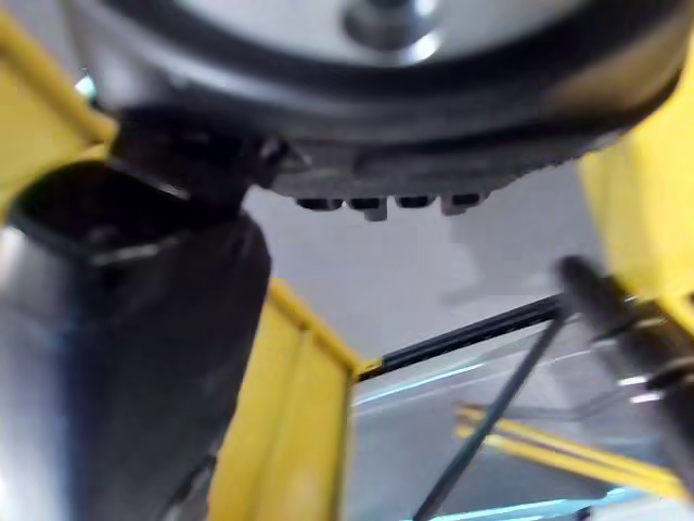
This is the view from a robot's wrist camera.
Operator: The spot at pixel (279, 170) closer than the spot at pixel (56, 265)?
Robot: No.
Operator: Using depth, how far is the spot at pixel (279, 170) from the spot at pixel (575, 141) (mm)? Digits only.
Robot: 52
Operator: What is the depth value of the spot at pixel (554, 45) (mm)? Digits only.
Robot: 44
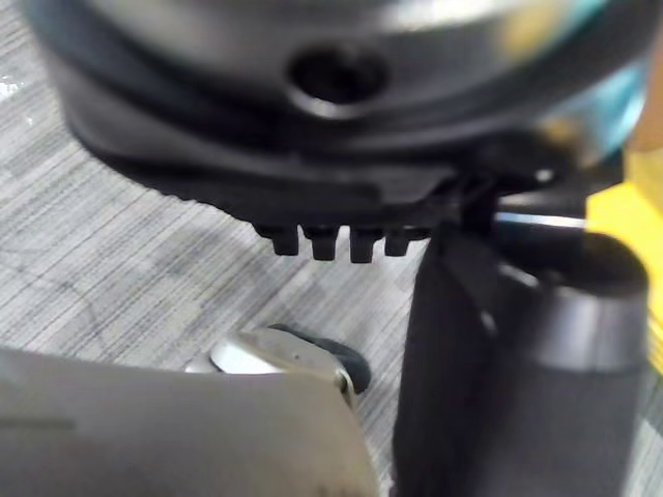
Operator: The spot at pixel (67, 449) closer than the spot at pixel (486, 456)?
Robot: No.
Operator: Using depth, how far is the spot at pixel (145, 408) from the spot at pixel (59, 374) (mm)? Digits only.
Robot: 29
Operator: What is the depth value of the spot at pixel (59, 374) (mm)? Digits only.
Robot: 100
